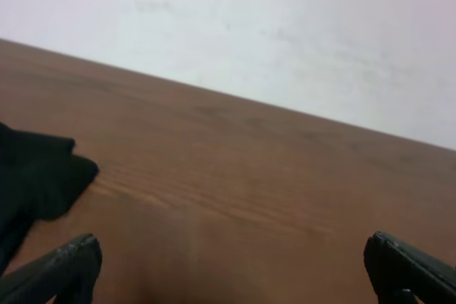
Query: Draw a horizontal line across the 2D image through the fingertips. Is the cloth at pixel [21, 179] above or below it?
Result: above
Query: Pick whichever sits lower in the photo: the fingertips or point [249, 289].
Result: point [249, 289]
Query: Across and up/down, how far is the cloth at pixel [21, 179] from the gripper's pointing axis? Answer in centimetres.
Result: left: 18.8 cm / down: 6.2 cm
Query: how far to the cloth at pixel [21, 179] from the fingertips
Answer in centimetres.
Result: 24.2 cm
